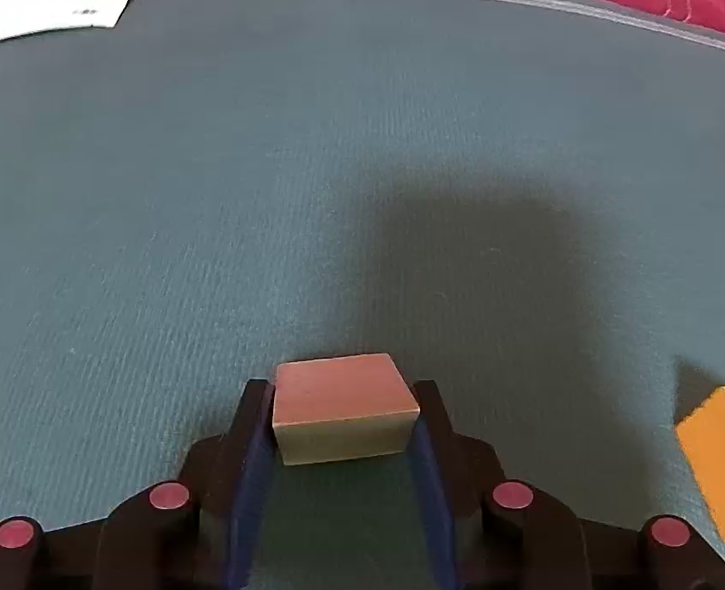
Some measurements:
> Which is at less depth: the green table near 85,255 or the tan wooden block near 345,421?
The tan wooden block
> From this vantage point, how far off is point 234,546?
2.9 inches
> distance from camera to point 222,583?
2.7 inches
